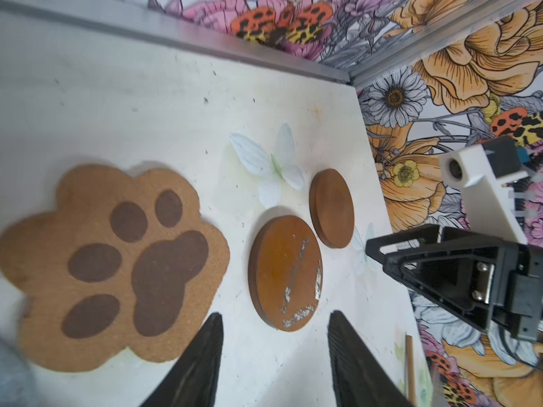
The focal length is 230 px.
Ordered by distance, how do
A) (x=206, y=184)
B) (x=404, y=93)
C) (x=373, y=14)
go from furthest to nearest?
(x=404, y=93) > (x=373, y=14) > (x=206, y=184)

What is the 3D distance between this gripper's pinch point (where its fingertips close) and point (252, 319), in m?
0.128

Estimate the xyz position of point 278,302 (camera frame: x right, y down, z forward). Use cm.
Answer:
(0.6, 8.8, 22.2)

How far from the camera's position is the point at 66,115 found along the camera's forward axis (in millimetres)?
139

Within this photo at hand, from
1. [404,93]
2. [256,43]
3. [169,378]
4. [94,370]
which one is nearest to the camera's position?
[169,378]

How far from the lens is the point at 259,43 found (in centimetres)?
30.9

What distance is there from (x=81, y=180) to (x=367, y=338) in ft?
1.324

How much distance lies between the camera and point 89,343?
12.9cm

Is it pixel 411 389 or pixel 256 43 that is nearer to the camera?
pixel 256 43

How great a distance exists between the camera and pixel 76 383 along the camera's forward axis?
0.414ft

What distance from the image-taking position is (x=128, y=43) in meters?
0.170

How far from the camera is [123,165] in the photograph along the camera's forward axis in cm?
15.7

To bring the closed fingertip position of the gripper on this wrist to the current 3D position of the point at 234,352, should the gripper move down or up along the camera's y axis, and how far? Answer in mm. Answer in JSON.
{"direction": "down", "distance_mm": 67}

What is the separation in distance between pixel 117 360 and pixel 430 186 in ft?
1.989

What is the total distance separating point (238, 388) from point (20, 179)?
198mm

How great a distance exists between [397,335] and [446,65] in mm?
514

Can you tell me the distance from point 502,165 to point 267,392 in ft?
0.906

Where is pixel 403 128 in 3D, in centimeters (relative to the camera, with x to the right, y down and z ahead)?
(30.8, -16.5, 52.2)

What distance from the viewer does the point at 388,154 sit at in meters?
0.558

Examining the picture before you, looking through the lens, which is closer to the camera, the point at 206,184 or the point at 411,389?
the point at 206,184

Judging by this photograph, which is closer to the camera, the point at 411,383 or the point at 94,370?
the point at 94,370

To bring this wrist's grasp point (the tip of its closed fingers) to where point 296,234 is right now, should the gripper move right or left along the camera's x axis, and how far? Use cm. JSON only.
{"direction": "right", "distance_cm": 2.6}

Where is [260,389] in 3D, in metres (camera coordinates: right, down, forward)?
(-0.009, 0.153, 0.207)

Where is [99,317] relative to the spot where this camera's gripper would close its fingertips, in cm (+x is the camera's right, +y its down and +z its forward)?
(-9.8, 1.2, 3.7)

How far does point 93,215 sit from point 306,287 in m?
0.201

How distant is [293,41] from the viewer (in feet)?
1.090

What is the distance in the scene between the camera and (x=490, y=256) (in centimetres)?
16.7
